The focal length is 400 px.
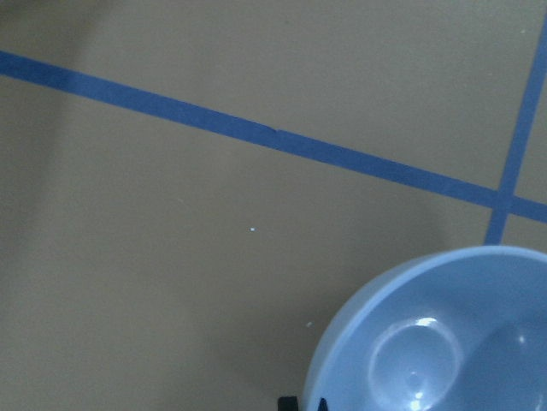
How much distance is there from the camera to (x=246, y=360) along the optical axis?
20.7 cm

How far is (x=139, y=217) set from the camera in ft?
0.622

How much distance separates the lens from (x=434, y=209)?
0.220 m

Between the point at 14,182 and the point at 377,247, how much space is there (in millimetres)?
180

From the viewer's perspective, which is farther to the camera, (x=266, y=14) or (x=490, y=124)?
(x=490, y=124)

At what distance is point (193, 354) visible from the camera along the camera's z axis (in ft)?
0.660

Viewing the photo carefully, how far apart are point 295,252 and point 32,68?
150 millimetres

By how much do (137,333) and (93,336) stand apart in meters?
0.020

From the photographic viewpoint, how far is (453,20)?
21.3 centimetres

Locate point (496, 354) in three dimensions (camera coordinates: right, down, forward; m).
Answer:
(0.109, 0.072, 0.193)

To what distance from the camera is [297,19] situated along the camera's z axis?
0.645 ft

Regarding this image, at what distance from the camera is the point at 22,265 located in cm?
18.1

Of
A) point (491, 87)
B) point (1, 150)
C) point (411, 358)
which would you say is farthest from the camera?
point (491, 87)

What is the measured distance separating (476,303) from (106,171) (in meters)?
0.185

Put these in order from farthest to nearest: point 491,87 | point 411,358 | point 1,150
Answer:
point 491,87, point 411,358, point 1,150

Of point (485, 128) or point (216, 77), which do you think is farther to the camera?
point (485, 128)

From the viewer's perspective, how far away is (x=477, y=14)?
21.5 centimetres

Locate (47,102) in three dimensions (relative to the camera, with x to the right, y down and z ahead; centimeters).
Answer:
(-10.2, -4.7, 17.8)

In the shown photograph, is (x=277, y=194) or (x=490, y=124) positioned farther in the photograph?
(x=490, y=124)

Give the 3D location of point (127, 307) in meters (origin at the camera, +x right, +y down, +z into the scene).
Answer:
(-0.071, 0.049, 0.192)

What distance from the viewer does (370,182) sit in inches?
8.33

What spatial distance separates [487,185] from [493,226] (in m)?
0.024

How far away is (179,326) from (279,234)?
0.068m
